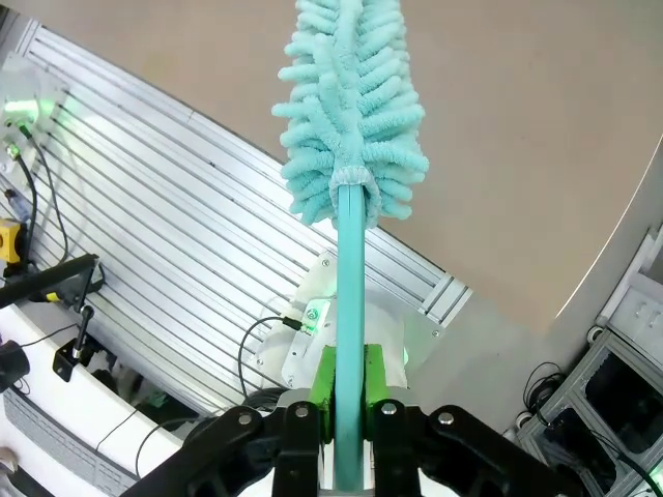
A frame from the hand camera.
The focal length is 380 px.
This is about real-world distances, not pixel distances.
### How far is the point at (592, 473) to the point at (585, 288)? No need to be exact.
roughly 75 cm

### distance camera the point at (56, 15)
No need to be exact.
The point at (56, 15) sits about 37 cm away.

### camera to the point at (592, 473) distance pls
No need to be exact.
Roughly 96 cm.

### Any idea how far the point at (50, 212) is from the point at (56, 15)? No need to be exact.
38 cm or so.

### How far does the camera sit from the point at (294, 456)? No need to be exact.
8 cm or so.

